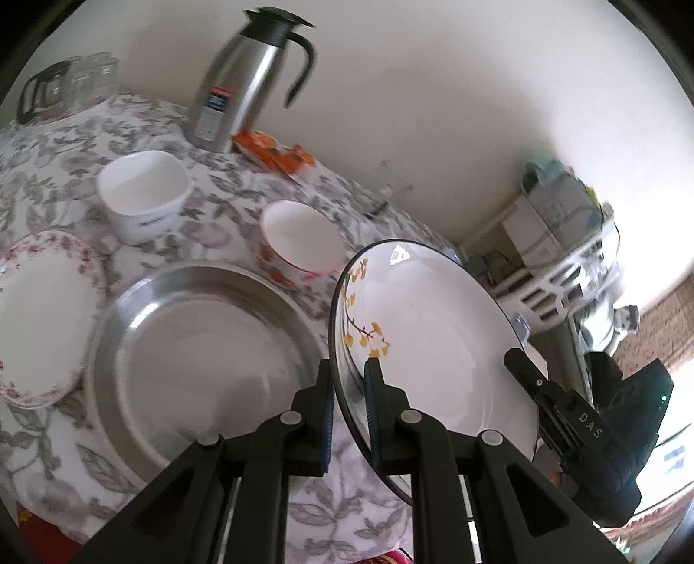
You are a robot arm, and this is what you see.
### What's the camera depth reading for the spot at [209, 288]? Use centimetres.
About 24.7 centimeters.

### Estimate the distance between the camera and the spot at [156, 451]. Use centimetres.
About 15.2 centimeters.

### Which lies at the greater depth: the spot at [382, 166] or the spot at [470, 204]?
The spot at [470, 204].

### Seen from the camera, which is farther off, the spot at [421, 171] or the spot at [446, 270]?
The spot at [421, 171].

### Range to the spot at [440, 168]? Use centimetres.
About 60.3 centimeters.

